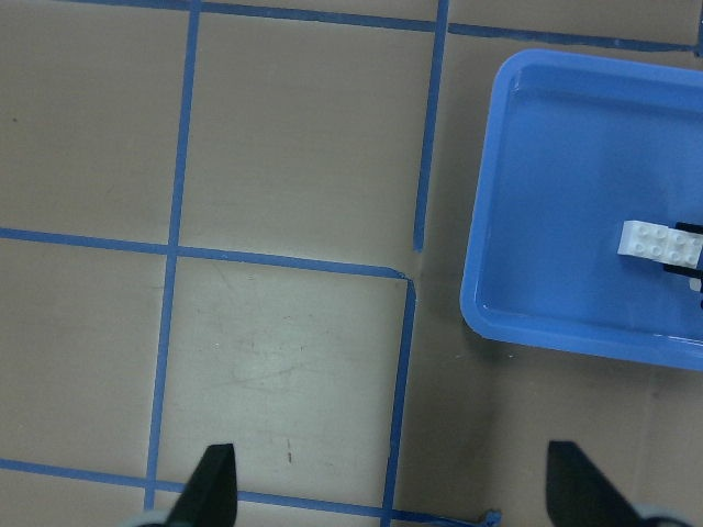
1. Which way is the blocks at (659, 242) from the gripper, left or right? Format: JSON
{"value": "right"}
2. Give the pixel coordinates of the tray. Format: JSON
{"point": [571, 221]}
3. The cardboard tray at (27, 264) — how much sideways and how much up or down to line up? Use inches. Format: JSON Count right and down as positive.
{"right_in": null, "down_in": null}
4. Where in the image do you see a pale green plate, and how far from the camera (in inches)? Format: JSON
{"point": null, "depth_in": null}
